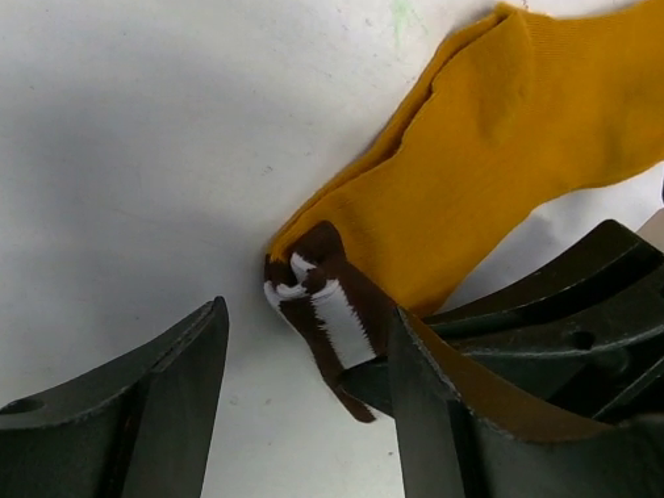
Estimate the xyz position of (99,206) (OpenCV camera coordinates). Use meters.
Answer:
(-0.060, -0.011, 0.132)

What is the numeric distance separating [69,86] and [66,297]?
2.12 inches

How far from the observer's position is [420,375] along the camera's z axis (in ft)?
0.32

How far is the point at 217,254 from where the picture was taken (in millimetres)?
156

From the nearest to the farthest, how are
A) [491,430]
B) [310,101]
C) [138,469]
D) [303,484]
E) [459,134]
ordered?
[491,430] < [138,469] < [310,101] < [459,134] < [303,484]

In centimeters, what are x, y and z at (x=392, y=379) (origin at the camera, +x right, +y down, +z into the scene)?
(1.6, 3.5, 13.8)

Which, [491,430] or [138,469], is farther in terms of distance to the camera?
[138,469]

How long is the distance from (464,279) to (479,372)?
14.1 cm

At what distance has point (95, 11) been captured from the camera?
0.12 meters

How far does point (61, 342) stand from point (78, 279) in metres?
0.02

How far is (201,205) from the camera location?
0.486ft

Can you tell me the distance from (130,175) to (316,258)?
59 millimetres

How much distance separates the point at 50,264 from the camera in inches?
5.08

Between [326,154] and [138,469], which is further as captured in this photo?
[326,154]

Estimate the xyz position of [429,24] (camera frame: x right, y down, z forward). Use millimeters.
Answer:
(33, -76, 174)

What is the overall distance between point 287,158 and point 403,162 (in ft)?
0.14

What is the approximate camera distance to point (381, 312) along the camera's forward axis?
16.5cm

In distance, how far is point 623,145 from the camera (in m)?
0.26

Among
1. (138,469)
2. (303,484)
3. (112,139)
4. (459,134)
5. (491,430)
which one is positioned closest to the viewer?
(491,430)

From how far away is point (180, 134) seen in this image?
5.44 inches

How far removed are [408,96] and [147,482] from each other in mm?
143

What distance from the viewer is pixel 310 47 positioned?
0.15 metres

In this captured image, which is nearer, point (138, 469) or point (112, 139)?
point (138, 469)
